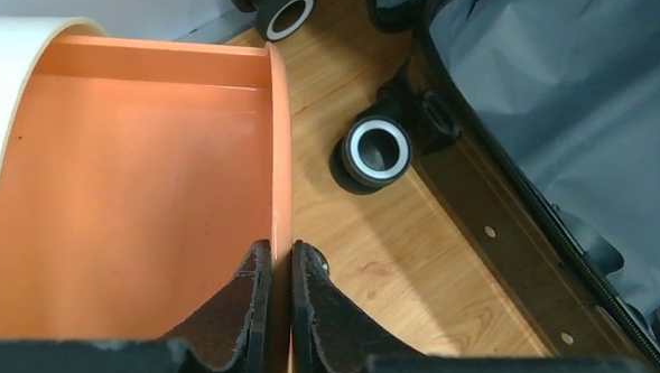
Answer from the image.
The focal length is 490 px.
- Compared with point (333, 308), is point (624, 134) farther from the camera? (Y/N)
= Y
- From the camera, how far is point (409, 325)? I need it in m.
= 0.385
- I want to know how far point (583, 175) is from point (333, 308). I need it in m.
= 0.398
- Is point (73, 187) or is point (583, 175) the farther one from the camera?
= point (583, 175)
- Kindly provide the distance between point (598, 1) and point (73, 187). I need it in m.
= 0.514
